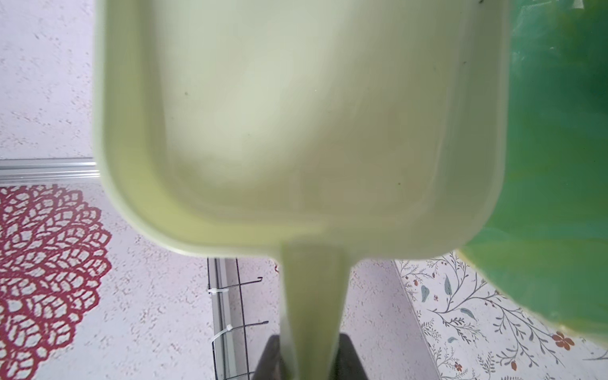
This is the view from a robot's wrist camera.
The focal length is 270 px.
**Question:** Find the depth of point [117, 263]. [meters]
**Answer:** Estimated at 0.50 m.

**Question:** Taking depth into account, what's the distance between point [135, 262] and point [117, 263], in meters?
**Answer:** 0.03 m or so.

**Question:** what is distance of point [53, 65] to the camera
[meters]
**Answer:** The depth is 0.42 m.

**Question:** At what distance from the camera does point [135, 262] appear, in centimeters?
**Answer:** It's roughly 51 cm from the lens.

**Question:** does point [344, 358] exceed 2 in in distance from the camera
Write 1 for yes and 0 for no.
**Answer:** 1

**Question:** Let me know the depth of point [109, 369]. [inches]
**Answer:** Its depth is about 17 in.

